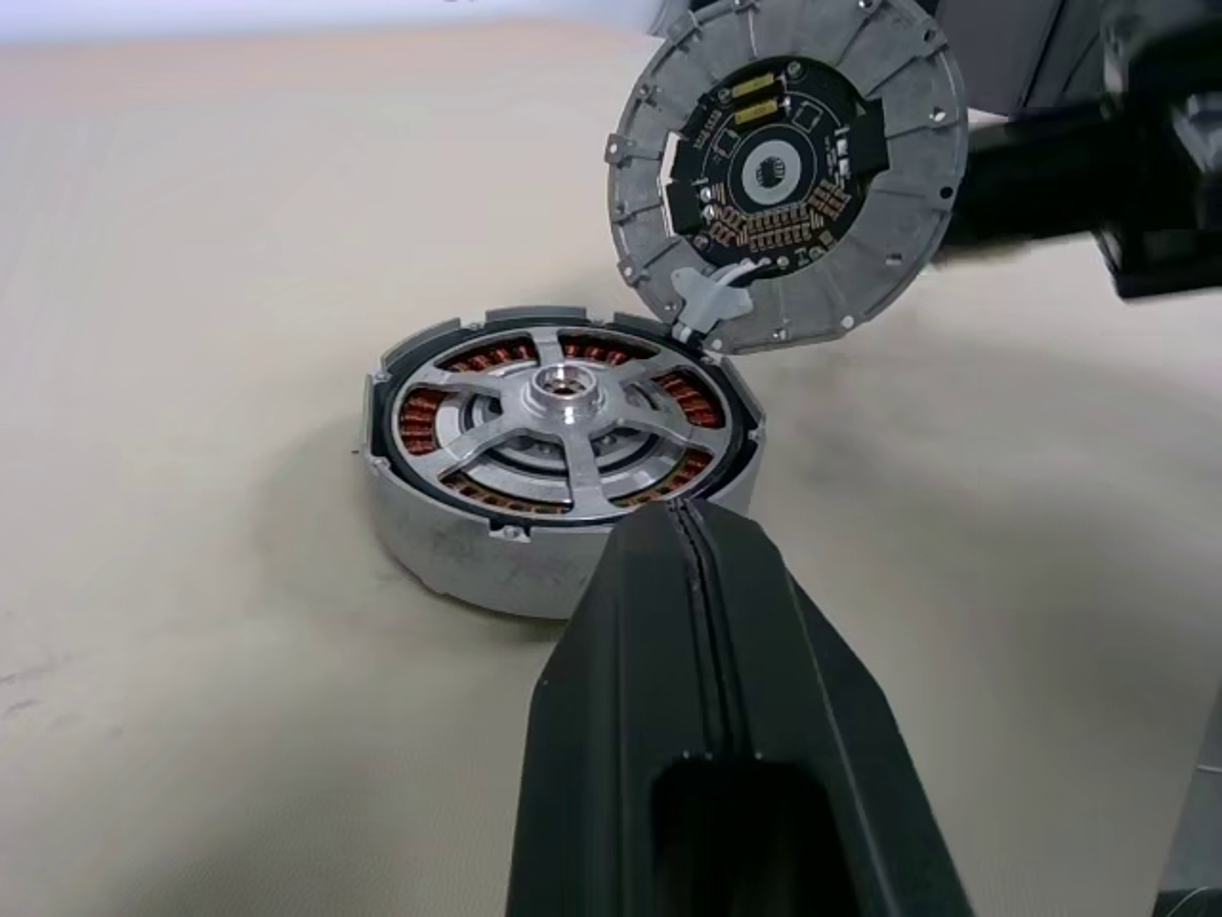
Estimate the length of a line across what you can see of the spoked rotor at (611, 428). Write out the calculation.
Actual span ~ 8.5 cm
Endpoints: (396, 405), (732, 441)
Span in pixels = sqrt((732 - 396)**2 + (441 - 405)**2) = 338 px
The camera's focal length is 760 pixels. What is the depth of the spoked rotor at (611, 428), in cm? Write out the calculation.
Distance = focal length * actual span / span in pixels = 760 * 8.5 / 338 = 19.1 cm
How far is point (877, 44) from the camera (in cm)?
16.3
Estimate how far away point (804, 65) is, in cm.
17.2
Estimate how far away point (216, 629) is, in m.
0.167
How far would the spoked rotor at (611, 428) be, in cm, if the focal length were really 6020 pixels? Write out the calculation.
Distance = focal length * actual span / span in pixels = 6020 * 8.5 / 338 = 151.4 cm
